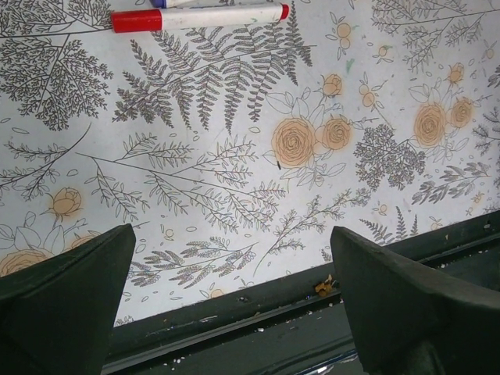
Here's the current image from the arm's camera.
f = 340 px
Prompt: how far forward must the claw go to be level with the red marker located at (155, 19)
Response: 13.8 cm in the pointing direction.

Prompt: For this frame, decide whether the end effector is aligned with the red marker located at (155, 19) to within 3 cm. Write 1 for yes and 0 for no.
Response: 0

